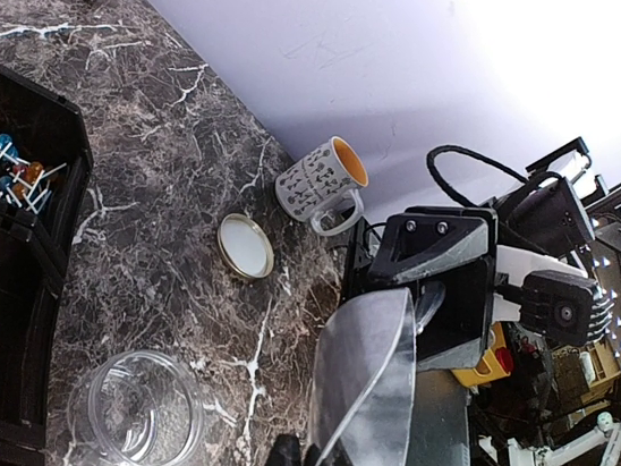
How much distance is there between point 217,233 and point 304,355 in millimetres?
182

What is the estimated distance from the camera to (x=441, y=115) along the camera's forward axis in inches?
26.70

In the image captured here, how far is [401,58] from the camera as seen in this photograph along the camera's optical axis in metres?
0.64

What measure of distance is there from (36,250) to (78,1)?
0.44 m

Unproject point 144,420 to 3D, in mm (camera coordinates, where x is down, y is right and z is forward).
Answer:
(148, -131, 264)

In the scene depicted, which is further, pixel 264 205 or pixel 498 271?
pixel 264 205

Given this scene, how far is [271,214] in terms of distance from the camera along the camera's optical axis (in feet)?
1.82

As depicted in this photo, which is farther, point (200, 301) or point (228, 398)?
point (200, 301)

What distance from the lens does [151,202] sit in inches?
15.13

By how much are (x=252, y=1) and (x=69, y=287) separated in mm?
588

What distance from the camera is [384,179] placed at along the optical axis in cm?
77.2

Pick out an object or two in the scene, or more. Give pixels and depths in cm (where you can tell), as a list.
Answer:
- patterned mug (318,184): 55.2 cm
- clear jar (136,411)
- round lid (245,245): 47.2 cm
- metal scoop (366,399)

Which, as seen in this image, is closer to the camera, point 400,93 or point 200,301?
point 200,301

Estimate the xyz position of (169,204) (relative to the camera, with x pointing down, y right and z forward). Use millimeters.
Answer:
(-31, -154, 405)

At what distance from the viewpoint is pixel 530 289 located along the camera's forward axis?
20.3 cm

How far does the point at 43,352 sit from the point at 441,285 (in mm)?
260

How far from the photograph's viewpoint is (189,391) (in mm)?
311

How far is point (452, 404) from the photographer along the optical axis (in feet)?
2.49
